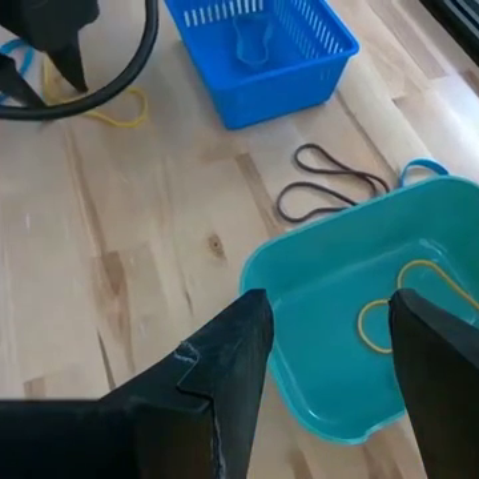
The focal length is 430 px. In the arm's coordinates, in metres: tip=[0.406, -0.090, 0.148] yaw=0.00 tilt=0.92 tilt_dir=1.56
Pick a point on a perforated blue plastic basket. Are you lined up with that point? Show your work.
Perforated blue plastic basket: pixel (269, 47)
Where the gripper would land if it went straight down: (309, 416)
Offset right in the image ≈ -0.032 m
Offset up in the image ≈ 0.305 m
Image right, in the arm's axes = (cos(yaw), sin(yaw)) = (cos(0.00), sin(0.00)) = (1.000, 0.000)
Image up, in the arm's axes = (-sin(yaw), cos(yaw)) = (0.000, 1.000)
Move = offset right · image right + offset up · image up = -0.032 · (1.000, 0.000) + 0.305 · (0.000, 1.000) = (-0.032, 0.305) m
New position = tip + move = (0.406, -0.090) + (-0.032, 0.305) = (0.374, 0.215) m
Distance to move = √((-0.032)² + 0.305²) = 0.307 m
Lined up (within 0.02 m)? 0.307 ≥ 0.02, so no
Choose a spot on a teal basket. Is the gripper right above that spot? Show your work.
Teal basket: pixel (326, 268)
Where the gripper would land if it went straight down: (309, 416)
Offset right in the image ≈ 0.011 m
Offset up in the image ≈ 0.084 m
Image right, in the arm's axes = (cos(yaw), sin(yaw)) = (cos(0.00), sin(0.00)) = (1.000, 0.000)
Image up, in the arm's axes = (-sin(yaw), cos(yaw)) = (0.000, 1.000)
Move = offset right · image right + offset up · image up = 0.011 · (1.000, 0.000) + 0.084 · (0.000, 1.000) = (0.011, 0.084) m
New position = tip + move = (0.406, -0.090) + (0.011, 0.084) = (0.417, -0.006) m
Distance to move = √(0.011² + 0.084²) = 0.085 m
Lined up (within 0.02 m)? 0.085 ≥ 0.02, so no
